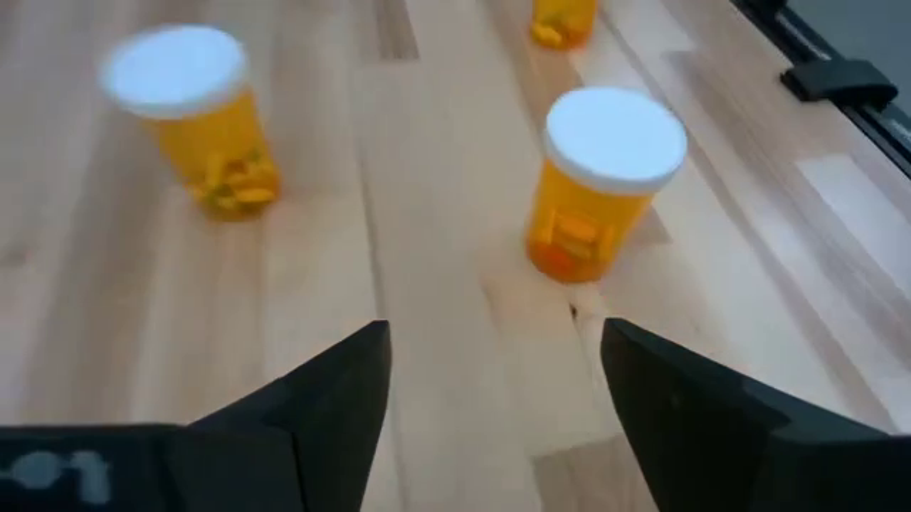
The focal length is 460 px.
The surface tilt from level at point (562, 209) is 85 deg.
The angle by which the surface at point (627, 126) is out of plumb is 89 deg.
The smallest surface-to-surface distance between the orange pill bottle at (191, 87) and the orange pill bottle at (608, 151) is 11 centimetres.
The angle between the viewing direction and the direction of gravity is 33 deg.
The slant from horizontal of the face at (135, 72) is 3 deg.
